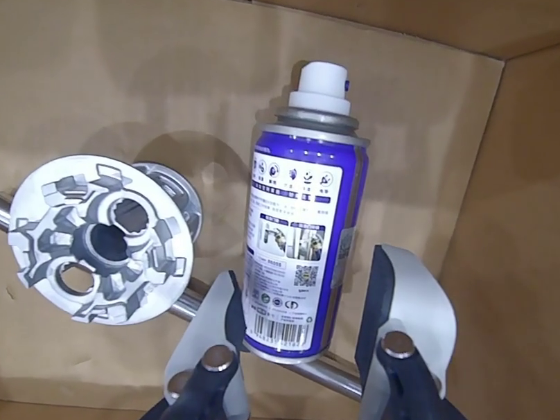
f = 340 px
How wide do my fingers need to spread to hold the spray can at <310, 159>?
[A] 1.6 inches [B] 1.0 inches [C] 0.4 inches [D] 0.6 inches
A
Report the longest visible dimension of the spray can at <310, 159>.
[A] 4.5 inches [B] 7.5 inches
A
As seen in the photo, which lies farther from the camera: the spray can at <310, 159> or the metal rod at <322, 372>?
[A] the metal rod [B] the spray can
A
